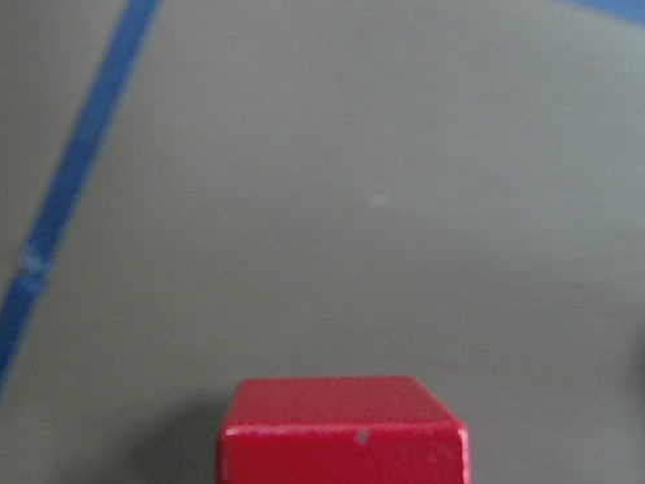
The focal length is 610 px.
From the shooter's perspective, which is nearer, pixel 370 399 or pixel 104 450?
pixel 370 399

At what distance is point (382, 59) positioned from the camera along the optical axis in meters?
0.18

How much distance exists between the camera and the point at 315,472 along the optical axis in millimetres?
115

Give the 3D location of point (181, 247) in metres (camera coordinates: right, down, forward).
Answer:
(-0.042, 0.002, 0.177)

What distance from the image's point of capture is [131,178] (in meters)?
0.18

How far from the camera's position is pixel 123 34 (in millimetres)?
181

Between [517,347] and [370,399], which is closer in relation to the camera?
[370,399]

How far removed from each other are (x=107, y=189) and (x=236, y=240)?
1.62 inches

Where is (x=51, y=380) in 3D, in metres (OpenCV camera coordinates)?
(-0.079, 0.040, 0.174)

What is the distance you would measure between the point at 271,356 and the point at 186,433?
33 mm

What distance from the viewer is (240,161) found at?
18.0 centimetres

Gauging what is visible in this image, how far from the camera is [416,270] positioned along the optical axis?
0.18 metres

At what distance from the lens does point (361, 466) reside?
0.12 m

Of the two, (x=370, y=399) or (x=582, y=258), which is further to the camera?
(x=582, y=258)

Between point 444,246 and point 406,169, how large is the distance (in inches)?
0.99

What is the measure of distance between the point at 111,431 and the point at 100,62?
0.359 feet

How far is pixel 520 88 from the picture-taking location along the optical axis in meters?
0.18

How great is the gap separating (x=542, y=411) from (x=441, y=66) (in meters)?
0.10

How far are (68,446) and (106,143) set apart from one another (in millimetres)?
89

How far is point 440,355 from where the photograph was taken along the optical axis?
0.584 ft

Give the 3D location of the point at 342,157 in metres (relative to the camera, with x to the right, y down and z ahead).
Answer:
(0.006, -0.025, 0.181)
